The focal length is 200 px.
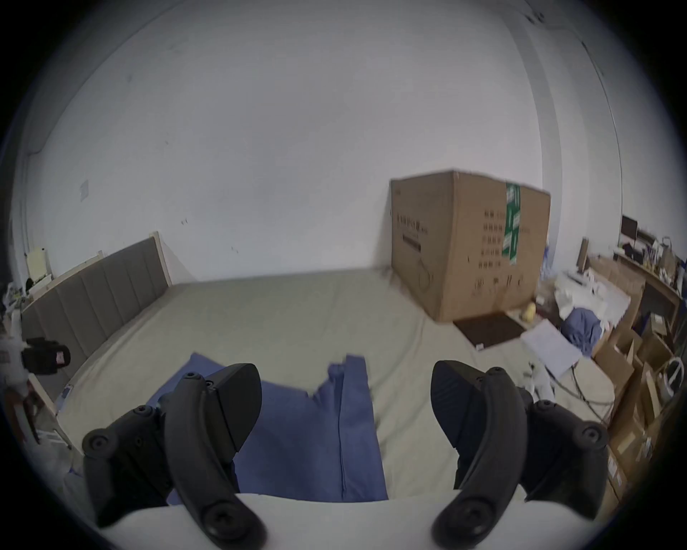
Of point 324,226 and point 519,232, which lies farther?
point 324,226

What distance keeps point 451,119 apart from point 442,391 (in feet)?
4.663

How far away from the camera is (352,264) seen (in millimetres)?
1196

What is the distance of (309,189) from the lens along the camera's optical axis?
3.334 ft

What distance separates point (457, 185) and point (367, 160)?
2.128 ft

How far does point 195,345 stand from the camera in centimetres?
55.7

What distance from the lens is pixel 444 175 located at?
1.672 feet

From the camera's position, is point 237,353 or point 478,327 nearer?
point 237,353

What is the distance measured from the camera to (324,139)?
91.6 centimetres

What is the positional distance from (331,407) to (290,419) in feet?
0.299

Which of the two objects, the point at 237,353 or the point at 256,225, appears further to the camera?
the point at 256,225

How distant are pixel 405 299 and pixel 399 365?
0.365 metres

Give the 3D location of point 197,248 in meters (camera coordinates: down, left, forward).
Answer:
(-0.167, 0.911, 1.056)

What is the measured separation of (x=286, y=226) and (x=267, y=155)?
40.7cm

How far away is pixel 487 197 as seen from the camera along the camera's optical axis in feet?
1.607

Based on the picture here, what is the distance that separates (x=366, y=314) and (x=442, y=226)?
15.83 inches

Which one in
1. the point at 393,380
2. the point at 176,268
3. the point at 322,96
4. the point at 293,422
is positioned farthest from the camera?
the point at 176,268

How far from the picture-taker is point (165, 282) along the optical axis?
1.042 meters

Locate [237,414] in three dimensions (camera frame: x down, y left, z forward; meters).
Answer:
(0.064, 0.049, 0.071)

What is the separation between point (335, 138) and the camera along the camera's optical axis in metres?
0.920

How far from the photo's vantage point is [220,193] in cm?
96.2

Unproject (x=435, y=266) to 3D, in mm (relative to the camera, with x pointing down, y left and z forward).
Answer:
(-32, -315, 648)

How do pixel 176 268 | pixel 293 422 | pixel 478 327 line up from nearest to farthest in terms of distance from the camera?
pixel 293 422, pixel 478 327, pixel 176 268
